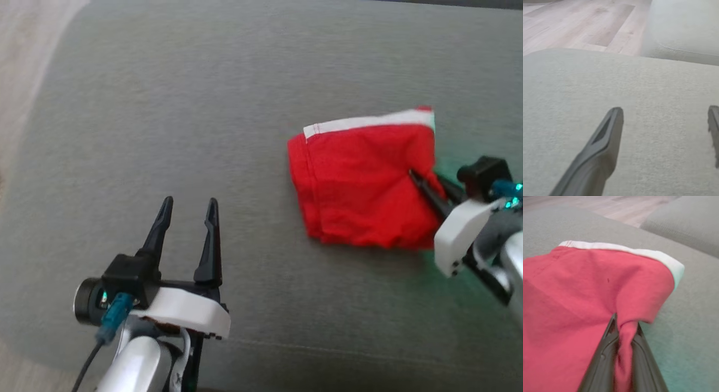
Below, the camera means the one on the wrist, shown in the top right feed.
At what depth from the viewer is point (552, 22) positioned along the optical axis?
1598 millimetres

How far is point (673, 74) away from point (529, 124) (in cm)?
24.2

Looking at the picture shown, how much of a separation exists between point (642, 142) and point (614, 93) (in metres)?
0.10

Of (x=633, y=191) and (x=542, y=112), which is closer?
(x=633, y=191)

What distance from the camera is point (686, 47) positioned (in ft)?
2.01

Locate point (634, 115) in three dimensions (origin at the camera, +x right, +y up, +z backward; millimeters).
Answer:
(18, -24, -299)

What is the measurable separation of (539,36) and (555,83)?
3.775 feet

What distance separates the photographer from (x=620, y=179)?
8.96 inches

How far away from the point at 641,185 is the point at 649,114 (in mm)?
105

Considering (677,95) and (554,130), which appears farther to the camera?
(677,95)

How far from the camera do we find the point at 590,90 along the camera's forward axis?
1.139ft

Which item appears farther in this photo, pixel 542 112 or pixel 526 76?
pixel 526 76

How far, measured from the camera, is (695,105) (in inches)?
12.46

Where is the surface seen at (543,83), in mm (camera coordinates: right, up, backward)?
(-121, 24, -368)

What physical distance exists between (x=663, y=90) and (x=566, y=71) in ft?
0.57

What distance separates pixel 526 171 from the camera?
238mm

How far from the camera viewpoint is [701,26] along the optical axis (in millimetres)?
692

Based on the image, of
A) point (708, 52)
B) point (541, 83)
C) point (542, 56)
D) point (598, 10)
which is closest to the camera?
point (541, 83)

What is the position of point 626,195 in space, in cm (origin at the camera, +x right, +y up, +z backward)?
(0.5, -9.2, -21.6)

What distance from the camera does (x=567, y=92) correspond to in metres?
0.34

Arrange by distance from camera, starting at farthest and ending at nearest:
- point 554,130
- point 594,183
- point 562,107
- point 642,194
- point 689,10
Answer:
point 689,10, point 562,107, point 554,130, point 642,194, point 594,183

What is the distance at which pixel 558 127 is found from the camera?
0.28 metres

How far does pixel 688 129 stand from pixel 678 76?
0.466 ft
